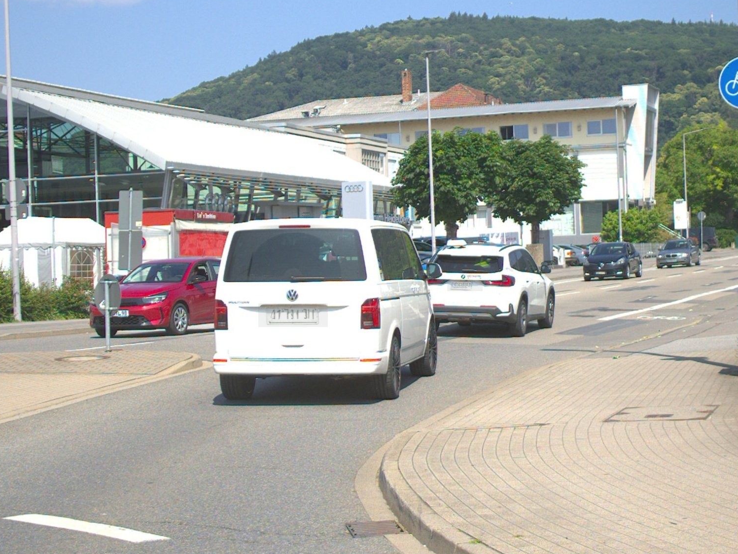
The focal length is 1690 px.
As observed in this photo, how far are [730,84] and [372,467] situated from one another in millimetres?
7995

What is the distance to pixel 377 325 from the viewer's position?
1717cm

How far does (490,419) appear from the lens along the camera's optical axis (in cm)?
1599

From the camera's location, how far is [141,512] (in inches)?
432

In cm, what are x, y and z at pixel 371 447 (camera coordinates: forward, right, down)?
(1433, 2, 144)

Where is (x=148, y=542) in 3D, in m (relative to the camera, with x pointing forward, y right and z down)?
(9.62, -1.25, 1.50)

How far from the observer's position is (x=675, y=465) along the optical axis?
1154 centimetres

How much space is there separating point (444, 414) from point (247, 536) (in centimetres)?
711

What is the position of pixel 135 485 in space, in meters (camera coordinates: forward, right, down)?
(12.28, -1.70, 1.50)

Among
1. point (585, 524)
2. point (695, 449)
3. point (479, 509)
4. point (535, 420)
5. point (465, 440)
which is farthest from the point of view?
point (535, 420)

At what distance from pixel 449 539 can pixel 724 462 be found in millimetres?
3390

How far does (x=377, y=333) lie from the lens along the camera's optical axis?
17.2 meters

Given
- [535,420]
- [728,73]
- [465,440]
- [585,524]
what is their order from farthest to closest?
1. [728,73]
2. [535,420]
3. [465,440]
4. [585,524]

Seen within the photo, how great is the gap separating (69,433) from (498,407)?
171 inches

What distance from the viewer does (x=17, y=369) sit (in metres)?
22.4

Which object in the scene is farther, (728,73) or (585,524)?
(728,73)

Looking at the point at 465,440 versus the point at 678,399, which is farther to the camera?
the point at 678,399

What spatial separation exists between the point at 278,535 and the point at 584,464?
281cm

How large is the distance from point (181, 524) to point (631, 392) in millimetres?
8444

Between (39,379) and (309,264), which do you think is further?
(39,379)

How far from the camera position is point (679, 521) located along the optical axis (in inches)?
358

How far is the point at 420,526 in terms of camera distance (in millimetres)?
9859

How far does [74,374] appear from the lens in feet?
71.7
